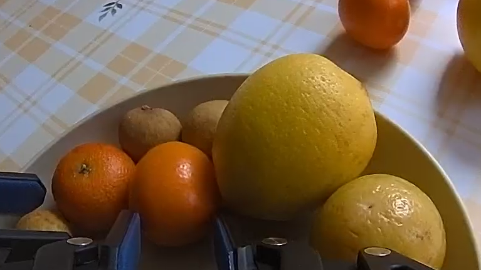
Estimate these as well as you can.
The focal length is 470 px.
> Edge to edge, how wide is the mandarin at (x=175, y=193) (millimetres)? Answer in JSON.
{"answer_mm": 33}
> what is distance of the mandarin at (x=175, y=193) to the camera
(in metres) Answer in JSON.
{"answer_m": 0.167}
